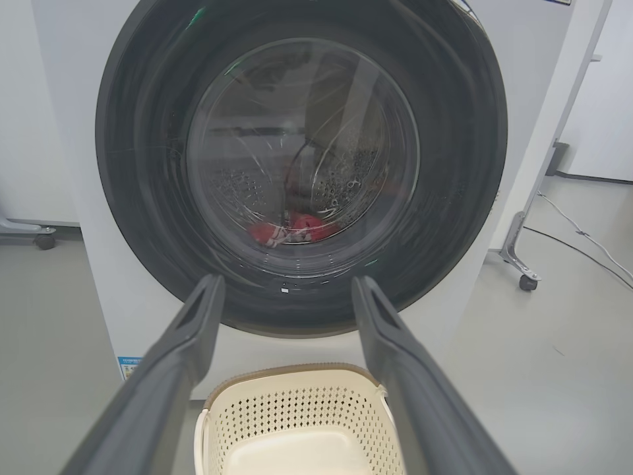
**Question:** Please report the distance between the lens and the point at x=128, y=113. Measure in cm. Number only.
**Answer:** 30.3

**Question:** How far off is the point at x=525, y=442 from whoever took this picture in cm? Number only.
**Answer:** 58.8

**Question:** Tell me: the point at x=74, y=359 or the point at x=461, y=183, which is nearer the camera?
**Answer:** point at x=461, y=183

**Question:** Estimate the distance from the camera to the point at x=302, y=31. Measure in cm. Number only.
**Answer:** 31.1

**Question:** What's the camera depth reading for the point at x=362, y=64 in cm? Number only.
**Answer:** 35.1

